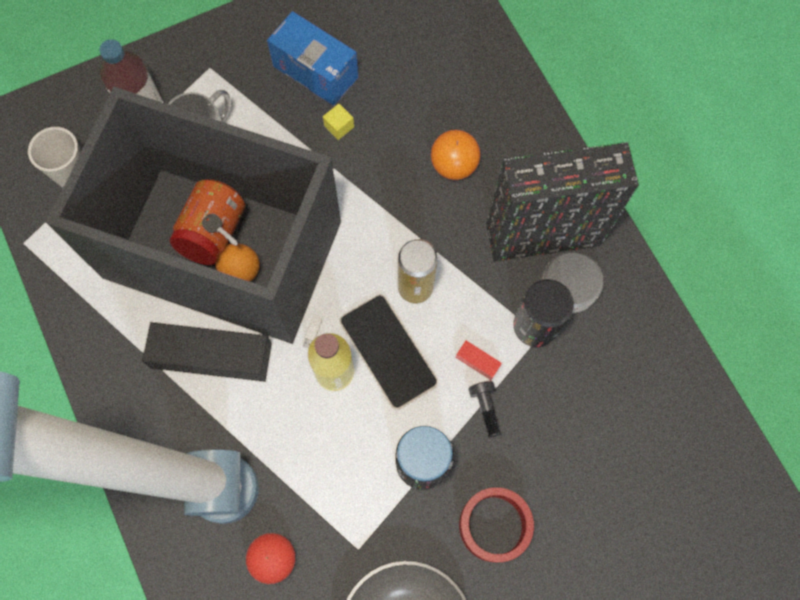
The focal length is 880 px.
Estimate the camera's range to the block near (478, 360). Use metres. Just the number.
1.24
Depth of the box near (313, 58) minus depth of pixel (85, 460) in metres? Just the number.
0.55
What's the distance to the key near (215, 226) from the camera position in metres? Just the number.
1.19
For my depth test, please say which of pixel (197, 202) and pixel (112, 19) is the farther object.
pixel (112, 19)
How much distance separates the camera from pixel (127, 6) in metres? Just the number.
2.43
